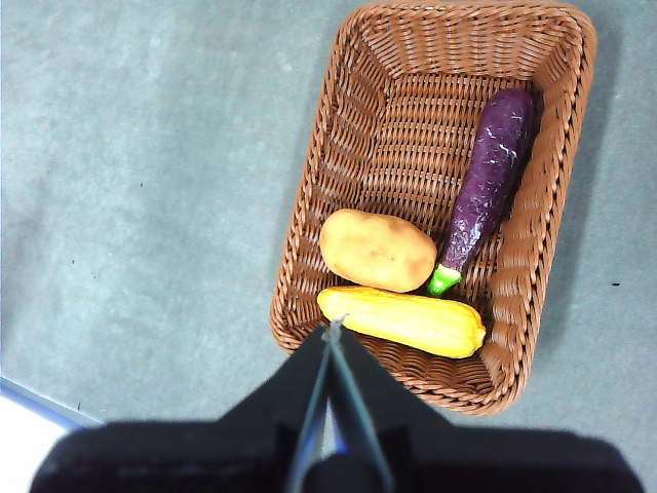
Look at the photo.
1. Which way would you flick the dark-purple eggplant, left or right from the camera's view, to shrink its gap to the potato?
left
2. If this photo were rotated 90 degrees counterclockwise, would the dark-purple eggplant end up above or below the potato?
above
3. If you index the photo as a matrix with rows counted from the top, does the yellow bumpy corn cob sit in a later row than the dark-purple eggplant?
yes
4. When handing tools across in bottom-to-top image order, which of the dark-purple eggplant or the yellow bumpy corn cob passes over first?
the yellow bumpy corn cob
